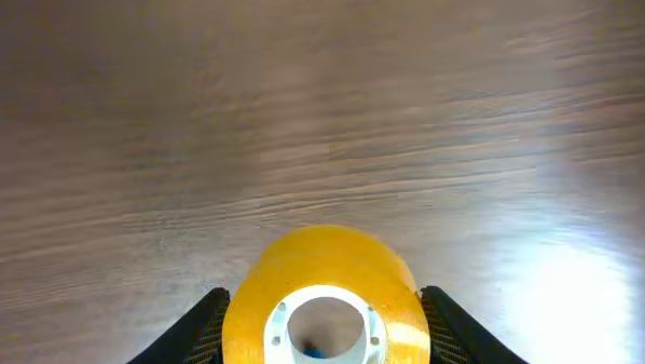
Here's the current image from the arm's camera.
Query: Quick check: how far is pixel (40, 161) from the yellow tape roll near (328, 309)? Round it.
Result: 14 centimeters
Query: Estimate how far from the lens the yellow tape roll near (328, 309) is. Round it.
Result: 17 centimeters
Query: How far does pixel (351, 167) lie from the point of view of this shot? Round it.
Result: 15 centimeters
